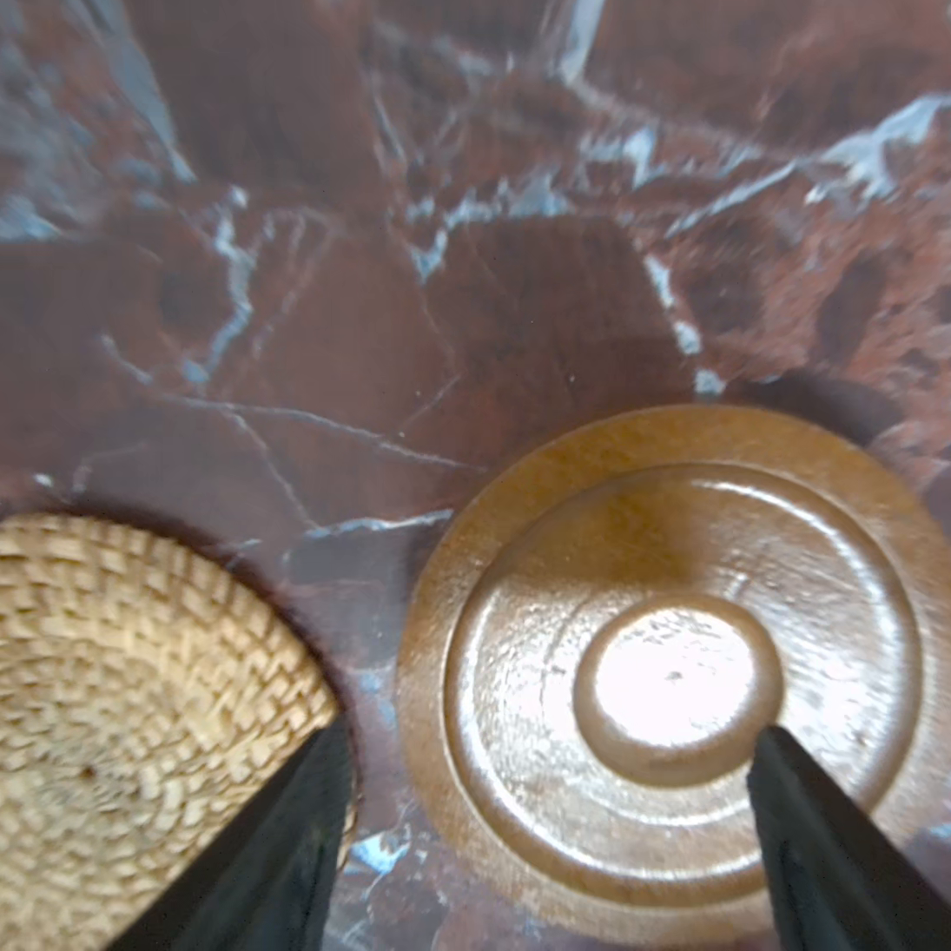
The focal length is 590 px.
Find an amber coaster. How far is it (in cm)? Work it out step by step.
Position in the image: (694, 579)
Edges: (437, 828), (924, 511)
Span in pixels = √((924 - 437)² + (828 - 511)²) = 581 px
Actual span ≈ 10.9 cm
Distance = focal length × actual span / span in pixels = 590 × 10.9 / 581 = 11.1 cm
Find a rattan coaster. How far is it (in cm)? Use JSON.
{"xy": [69, 699], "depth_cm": 11.8}
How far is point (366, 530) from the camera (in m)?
0.115
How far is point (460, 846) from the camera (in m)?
0.119
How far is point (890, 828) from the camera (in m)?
0.118
